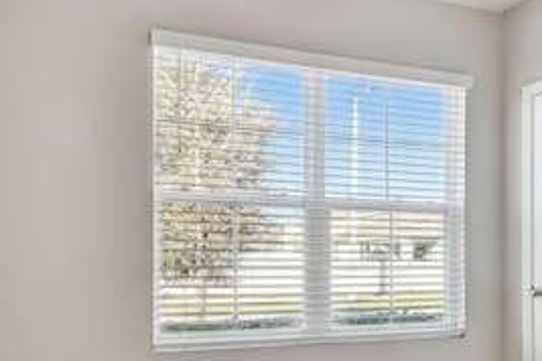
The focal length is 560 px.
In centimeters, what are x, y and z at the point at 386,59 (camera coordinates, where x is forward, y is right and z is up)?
(324, 65, 65)

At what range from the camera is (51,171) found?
2.58 m

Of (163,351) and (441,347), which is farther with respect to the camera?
(441,347)

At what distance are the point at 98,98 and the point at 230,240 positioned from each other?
35.2 inches

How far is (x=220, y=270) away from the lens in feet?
9.06

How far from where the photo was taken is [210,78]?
2.87m

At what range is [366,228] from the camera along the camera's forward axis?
3.08 metres

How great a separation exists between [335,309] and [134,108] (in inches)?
56.4

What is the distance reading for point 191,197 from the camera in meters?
2.75

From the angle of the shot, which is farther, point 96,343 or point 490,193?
point 490,193

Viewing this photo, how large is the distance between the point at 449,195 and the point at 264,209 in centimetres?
114

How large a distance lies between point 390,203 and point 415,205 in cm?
16

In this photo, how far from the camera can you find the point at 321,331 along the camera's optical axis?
2.90 metres

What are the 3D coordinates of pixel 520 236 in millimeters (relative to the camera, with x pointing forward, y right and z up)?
(3221, 1461, -333)

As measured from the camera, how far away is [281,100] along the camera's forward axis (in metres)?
2.99

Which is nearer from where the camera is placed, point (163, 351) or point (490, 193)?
point (163, 351)

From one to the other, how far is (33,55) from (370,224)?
183 centimetres

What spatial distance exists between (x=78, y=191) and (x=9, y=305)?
22.7 inches

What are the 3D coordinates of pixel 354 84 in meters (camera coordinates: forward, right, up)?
(3.15, 0.46, 0.51)

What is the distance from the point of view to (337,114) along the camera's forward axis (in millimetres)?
3092

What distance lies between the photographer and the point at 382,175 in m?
3.14
